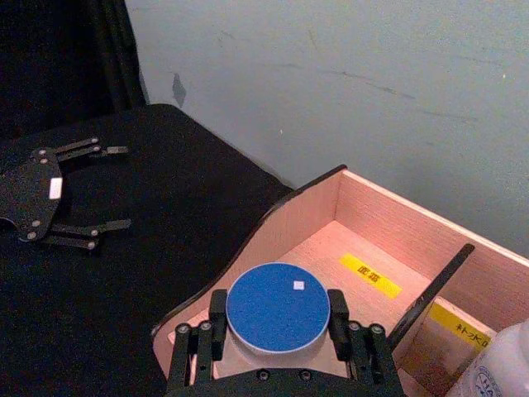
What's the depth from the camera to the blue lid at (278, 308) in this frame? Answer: ~143mm
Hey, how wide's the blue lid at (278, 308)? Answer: ~46mm
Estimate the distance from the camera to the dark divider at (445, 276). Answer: ~187mm
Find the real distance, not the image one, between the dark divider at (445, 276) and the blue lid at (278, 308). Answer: ~108mm
